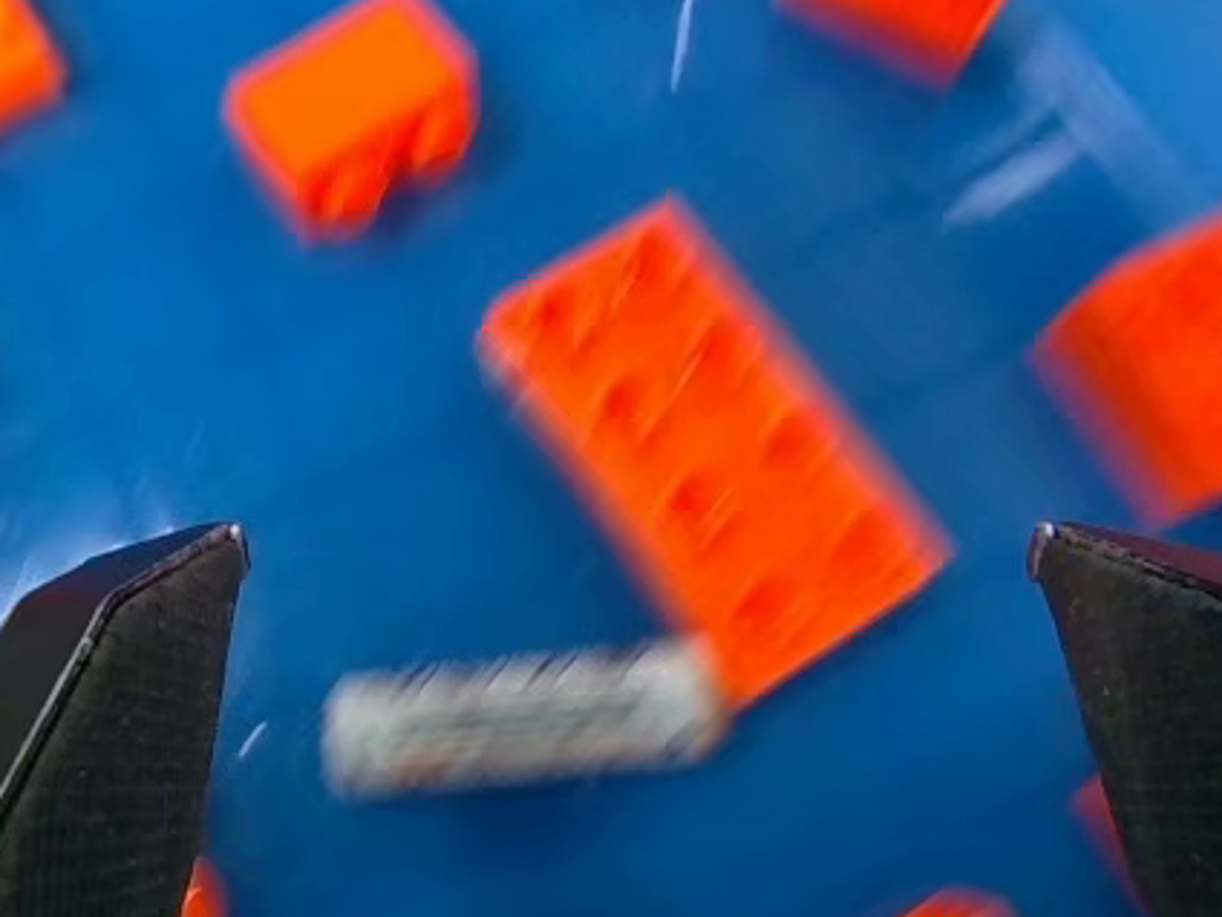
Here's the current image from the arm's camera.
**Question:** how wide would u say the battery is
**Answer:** 1.6 cm.

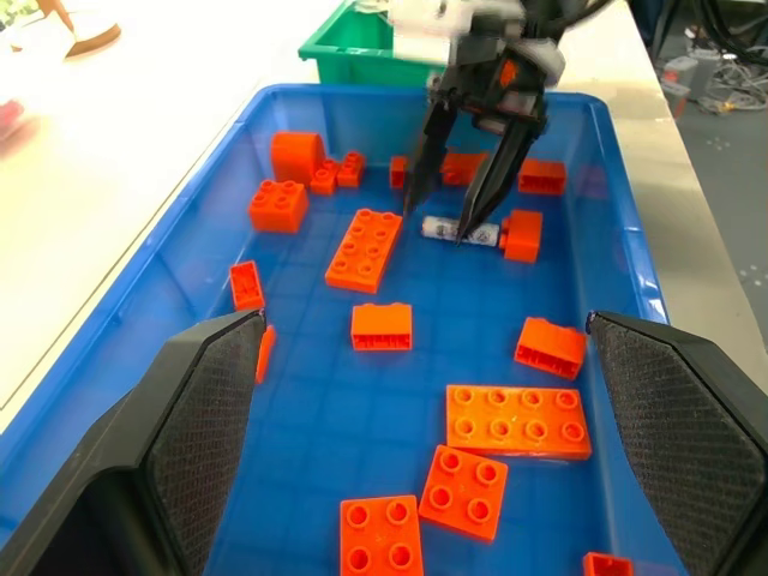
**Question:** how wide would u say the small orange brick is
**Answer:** 2.3 cm.

